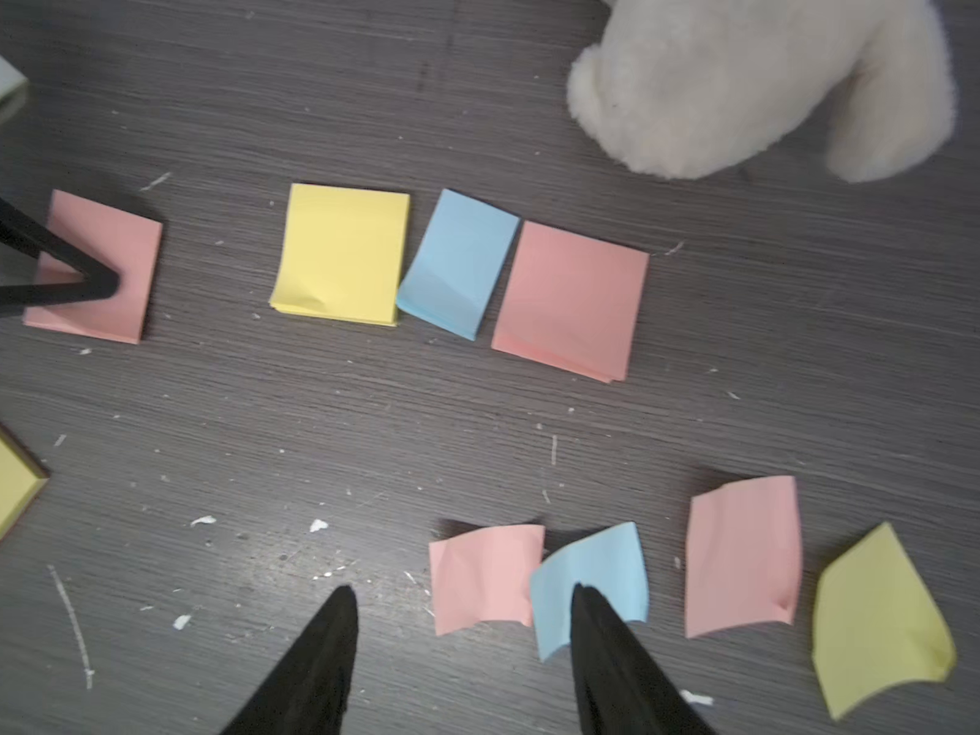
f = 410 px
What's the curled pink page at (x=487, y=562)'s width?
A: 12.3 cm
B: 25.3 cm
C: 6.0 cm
C
